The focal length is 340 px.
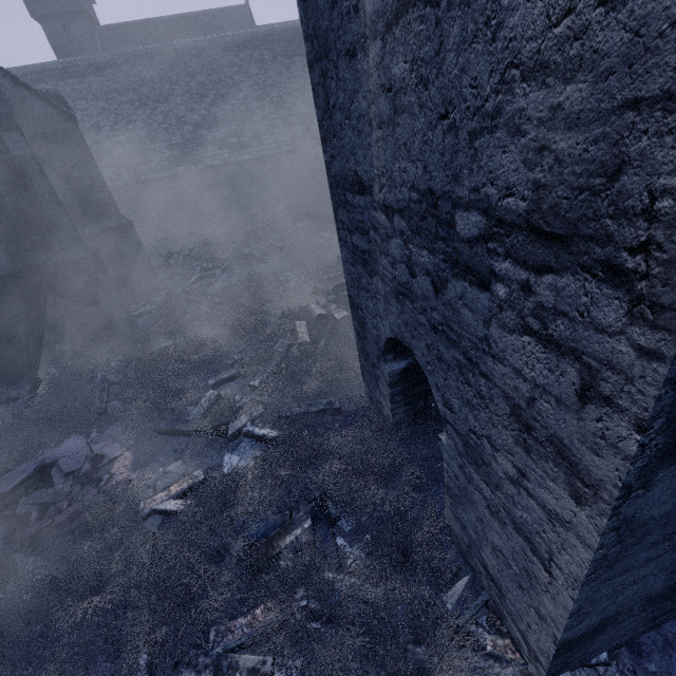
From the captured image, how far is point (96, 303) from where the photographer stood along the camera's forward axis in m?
6.88

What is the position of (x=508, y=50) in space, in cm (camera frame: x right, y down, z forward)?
(56, -95, 111)

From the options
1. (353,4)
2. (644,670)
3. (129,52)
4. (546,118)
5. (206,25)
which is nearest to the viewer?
(546,118)

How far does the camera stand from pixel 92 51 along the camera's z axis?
26500 mm

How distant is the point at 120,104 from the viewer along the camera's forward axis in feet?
59.7

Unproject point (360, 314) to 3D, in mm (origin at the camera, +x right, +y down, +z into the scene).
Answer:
(271, -283, 4027)

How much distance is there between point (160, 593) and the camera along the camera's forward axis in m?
3.22

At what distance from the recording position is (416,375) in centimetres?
383

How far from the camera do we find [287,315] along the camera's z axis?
746 centimetres

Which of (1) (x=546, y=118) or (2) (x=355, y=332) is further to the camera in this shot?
(2) (x=355, y=332)

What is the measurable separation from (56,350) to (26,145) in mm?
3840

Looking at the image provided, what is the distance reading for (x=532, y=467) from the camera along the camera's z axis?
1.67 metres

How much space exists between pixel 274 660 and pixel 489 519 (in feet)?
6.89

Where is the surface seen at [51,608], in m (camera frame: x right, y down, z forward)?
(-2.78, 2.63, 3.28)

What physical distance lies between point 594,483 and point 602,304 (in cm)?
74

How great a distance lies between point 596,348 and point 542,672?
250cm

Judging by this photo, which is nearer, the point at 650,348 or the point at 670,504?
the point at 650,348

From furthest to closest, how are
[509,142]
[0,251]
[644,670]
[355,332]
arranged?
[0,251] → [355,332] → [644,670] → [509,142]

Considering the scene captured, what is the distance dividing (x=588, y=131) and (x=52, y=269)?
839 cm

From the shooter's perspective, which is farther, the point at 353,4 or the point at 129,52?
the point at 129,52

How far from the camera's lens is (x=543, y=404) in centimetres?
146

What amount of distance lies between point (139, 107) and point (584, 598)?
24.5 metres

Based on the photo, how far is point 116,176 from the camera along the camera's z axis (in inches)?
662
